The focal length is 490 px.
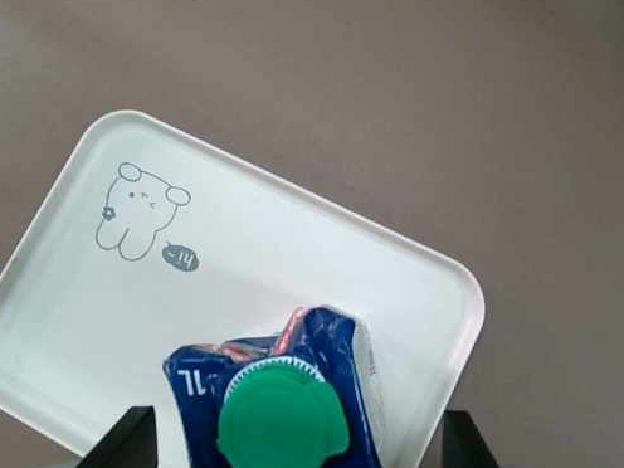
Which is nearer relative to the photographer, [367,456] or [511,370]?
[367,456]

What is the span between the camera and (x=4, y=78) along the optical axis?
0.391 meters

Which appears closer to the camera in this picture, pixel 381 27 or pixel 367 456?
pixel 367 456

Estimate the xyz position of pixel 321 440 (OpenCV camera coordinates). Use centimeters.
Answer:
(0.3, 5.3, 12.4)

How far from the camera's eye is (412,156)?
34.6 cm

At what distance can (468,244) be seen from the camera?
0.330m

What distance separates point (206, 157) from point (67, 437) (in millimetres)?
213

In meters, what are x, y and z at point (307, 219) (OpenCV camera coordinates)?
(-0.003, -0.010, 0.343)

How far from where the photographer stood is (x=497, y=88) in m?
0.350

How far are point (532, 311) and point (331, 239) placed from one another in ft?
0.472

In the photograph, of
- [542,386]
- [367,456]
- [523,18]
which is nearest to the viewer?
[367,456]

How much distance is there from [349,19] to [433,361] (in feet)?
0.850

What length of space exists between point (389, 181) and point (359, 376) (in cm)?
22.4

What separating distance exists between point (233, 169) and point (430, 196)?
14.2cm

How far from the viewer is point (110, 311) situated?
0.345 metres

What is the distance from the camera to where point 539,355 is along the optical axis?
31.1cm

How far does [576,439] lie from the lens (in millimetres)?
298

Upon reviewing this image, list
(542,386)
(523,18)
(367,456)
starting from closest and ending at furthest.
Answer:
(367,456) → (542,386) → (523,18)

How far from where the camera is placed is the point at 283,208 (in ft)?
1.136

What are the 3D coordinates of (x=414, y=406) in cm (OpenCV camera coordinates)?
(6.7, 11.2, 31.0)

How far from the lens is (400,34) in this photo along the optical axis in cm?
36.6

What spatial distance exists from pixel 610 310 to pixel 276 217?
0.771 feet

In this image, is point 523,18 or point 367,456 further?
point 523,18
